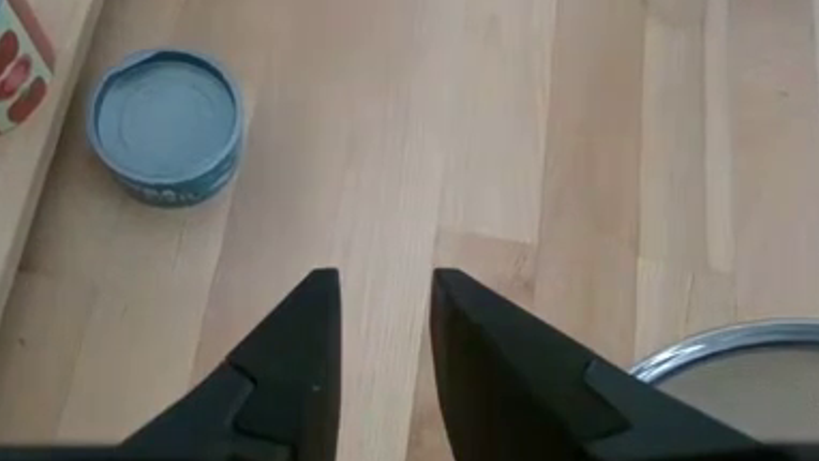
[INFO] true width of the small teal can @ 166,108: 65mm
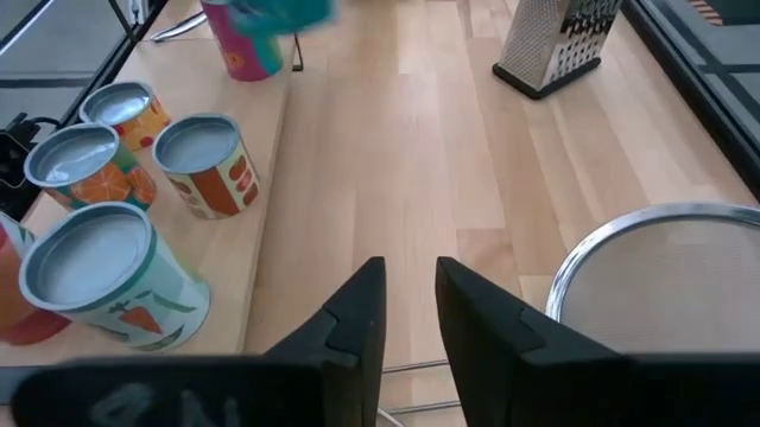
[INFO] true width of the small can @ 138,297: 64mm
